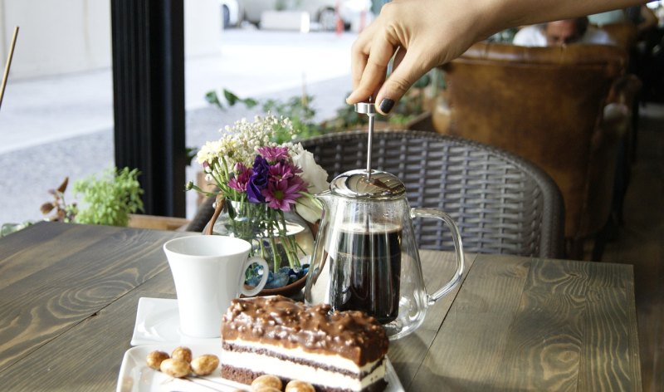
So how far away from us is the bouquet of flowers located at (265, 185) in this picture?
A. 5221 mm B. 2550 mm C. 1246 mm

C. 1246 mm

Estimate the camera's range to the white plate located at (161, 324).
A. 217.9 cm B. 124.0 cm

B. 124.0 cm

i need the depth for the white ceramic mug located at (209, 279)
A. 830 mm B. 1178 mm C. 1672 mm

B. 1178 mm

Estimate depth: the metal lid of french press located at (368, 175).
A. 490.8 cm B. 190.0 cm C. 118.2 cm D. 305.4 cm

C. 118.2 cm

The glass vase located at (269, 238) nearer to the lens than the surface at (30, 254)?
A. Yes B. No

A. Yes

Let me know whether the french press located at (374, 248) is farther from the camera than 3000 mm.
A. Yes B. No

B. No

